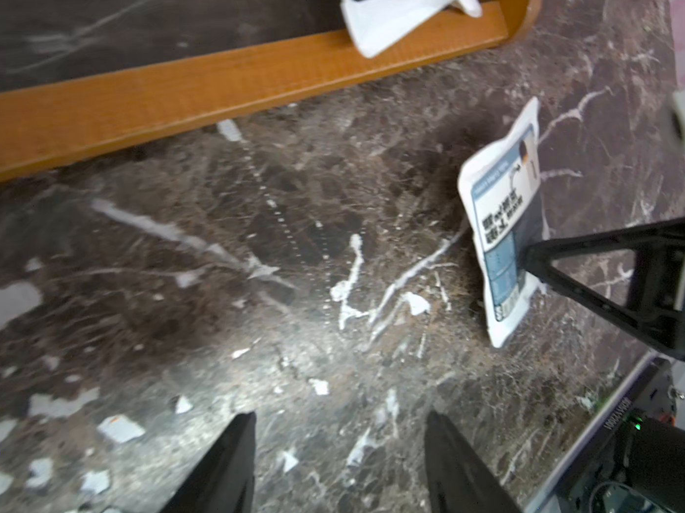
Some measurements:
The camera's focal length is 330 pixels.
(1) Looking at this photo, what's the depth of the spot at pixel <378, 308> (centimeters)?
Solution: Depth: 18.2 cm.
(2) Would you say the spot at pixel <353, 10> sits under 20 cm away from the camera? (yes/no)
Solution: Yes.
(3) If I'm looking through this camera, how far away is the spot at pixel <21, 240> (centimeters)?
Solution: Roughly 11.2 cm from the viewpoint.
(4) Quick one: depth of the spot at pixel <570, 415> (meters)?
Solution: Depth: 0.283 m.
